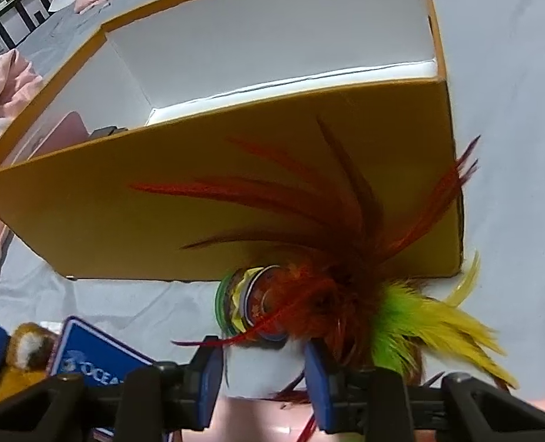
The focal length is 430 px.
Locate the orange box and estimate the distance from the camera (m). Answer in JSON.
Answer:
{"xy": [213, 199], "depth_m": 0.197}

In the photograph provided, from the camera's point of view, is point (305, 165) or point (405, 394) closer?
point (405, 394)

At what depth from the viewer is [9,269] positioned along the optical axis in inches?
13.59

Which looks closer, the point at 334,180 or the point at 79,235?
the point at 334,180

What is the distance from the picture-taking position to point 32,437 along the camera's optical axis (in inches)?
2.26

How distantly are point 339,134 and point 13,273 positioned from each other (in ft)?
1.053

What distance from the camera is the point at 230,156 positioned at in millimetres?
174

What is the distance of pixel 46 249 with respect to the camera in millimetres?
283

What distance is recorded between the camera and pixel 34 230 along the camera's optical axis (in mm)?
264

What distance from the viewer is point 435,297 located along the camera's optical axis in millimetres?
208

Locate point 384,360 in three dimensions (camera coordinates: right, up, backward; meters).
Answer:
(0.047, -0.058, -0.175)

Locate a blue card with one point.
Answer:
[96, 364]

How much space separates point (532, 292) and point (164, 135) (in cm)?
18.7

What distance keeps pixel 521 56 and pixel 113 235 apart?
349mm

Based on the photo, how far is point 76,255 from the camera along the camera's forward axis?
27.7 cm

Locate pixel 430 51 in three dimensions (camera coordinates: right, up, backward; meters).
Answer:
(0.126, 0.137, -0.319)

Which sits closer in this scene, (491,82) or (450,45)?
(491,82)

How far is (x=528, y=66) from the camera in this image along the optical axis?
30.5 centimetres

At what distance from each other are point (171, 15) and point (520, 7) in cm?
35.2

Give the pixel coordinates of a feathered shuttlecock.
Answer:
[331,299]
